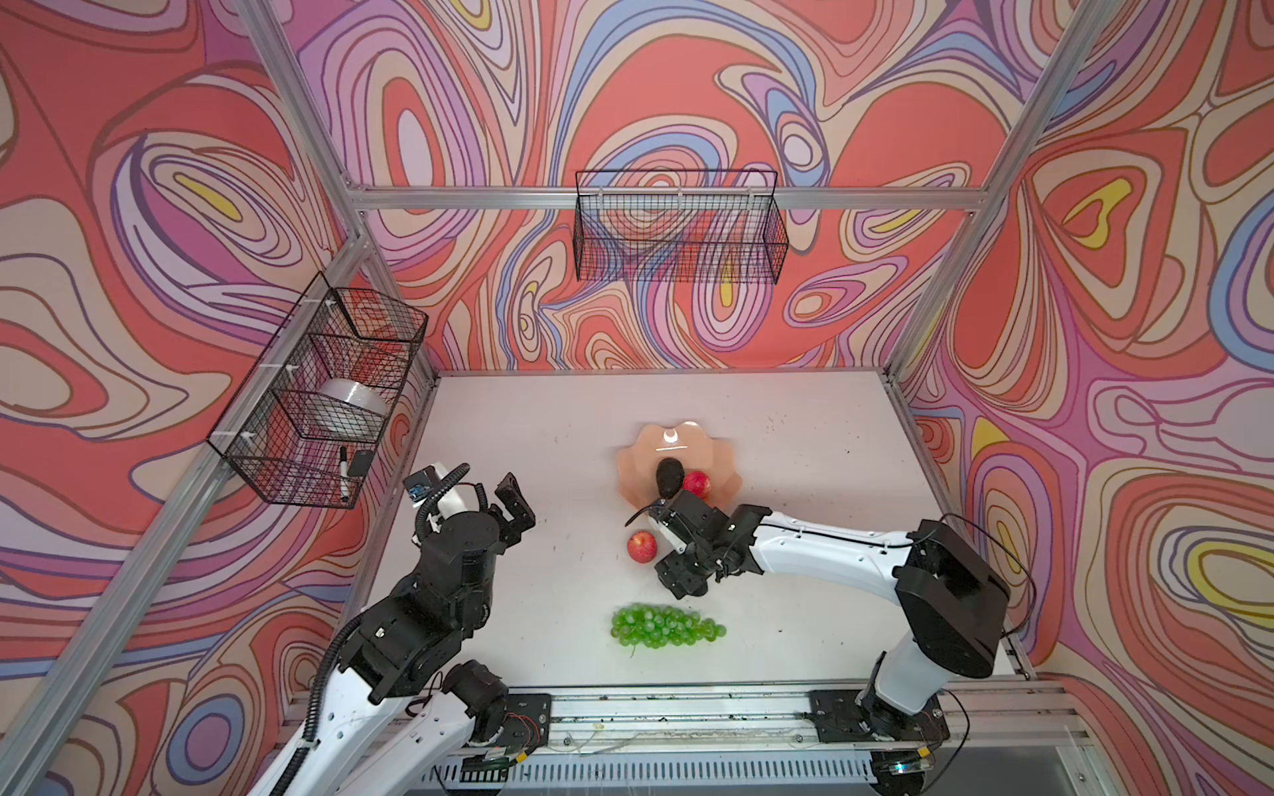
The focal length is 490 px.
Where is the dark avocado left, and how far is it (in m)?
(669, 473), 0.987 m
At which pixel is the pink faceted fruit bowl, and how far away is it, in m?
(637, 462), 1.021 m
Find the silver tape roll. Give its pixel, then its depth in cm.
(369, 397), 74.8 cm
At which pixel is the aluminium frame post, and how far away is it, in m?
(983, 213), 0.934 m
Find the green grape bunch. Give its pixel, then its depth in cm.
(634, 626), 80.3 cm
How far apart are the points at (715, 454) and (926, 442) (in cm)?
53.7
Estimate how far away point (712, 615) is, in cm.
85.1
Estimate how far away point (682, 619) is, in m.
0.806
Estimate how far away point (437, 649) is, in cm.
45.6
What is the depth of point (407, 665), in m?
0.437
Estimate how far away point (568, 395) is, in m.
1.261
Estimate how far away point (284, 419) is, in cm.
72.2
